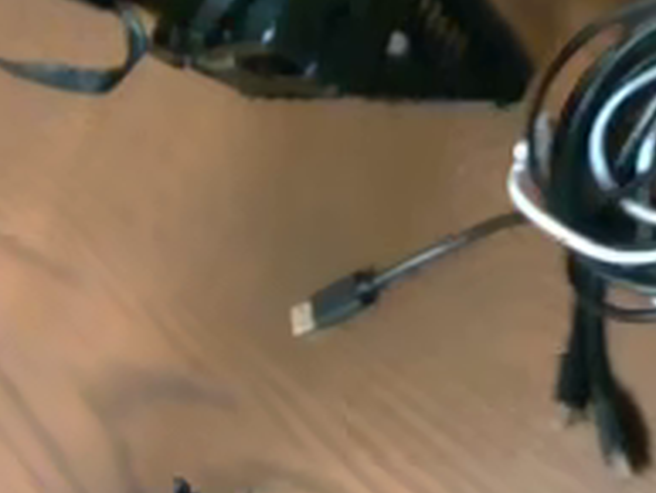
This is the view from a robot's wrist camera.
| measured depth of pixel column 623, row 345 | 36.0 centimetres |
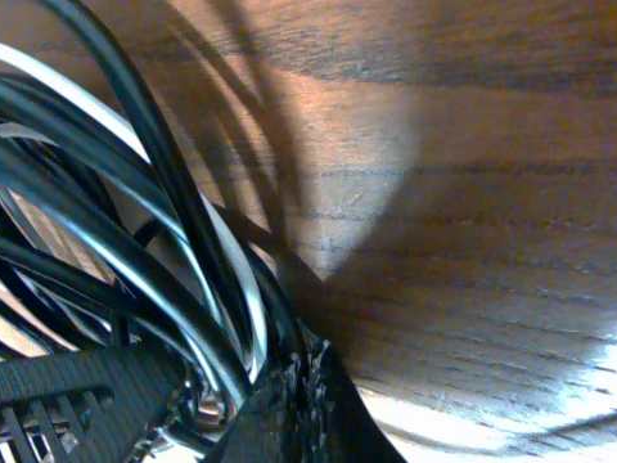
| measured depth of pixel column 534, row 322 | 6.3 centimetres |
